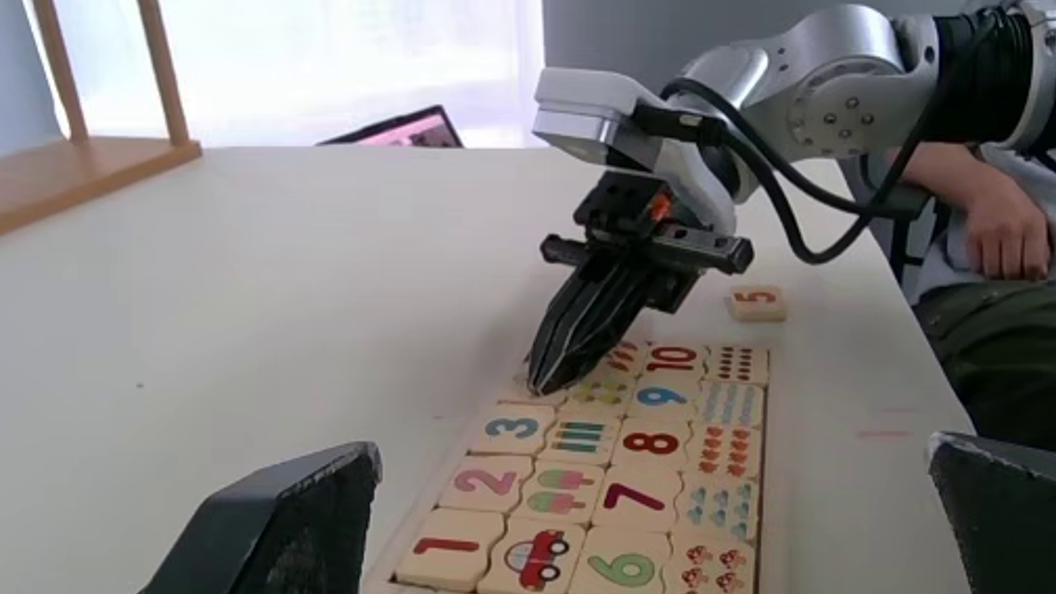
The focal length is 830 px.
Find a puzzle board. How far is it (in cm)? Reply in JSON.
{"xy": [590, 515], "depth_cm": 28.6}
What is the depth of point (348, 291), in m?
0.483
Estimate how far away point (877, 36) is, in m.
0.373
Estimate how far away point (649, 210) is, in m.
0.356
